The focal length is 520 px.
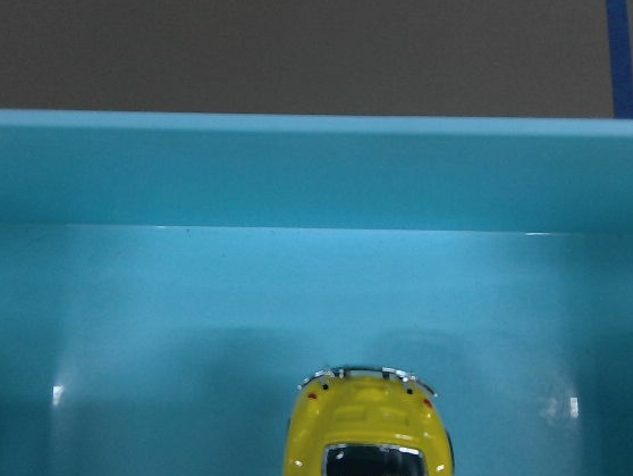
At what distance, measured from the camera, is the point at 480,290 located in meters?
0.222

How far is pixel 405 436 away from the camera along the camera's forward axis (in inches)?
5.12

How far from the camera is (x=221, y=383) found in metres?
0.216

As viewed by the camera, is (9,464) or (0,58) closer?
(9,464)

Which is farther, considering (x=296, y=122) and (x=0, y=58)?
(x=0, y=58)

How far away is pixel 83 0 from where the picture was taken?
0.821 ft

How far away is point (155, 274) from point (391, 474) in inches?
5.41

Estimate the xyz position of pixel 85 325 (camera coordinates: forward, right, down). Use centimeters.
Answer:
(22.0, -9.7, 3.7)

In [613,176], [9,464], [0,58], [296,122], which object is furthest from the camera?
[0,58]

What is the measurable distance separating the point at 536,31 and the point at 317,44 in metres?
0.105

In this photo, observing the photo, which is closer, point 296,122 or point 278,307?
point 296,122

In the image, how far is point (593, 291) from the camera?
0.729ft

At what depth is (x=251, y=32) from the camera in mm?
247

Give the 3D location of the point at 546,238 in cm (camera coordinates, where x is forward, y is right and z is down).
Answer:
(22.6, 9.9, 0.0)

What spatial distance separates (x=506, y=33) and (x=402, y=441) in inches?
7.94

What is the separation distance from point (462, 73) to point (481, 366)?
13.3 cm

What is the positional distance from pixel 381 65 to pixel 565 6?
0.095 meters

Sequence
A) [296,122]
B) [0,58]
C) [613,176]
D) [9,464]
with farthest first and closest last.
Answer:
[0,58], [9,464], [613,176], [296,122]

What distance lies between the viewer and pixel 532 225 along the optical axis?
8.57 inches

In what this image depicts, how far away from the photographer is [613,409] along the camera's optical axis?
21.5 cm

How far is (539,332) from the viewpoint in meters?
0.219

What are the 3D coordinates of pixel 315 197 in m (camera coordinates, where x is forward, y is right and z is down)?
(0.186, 0.000, -0.015)

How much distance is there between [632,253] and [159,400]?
20.9 centimetres
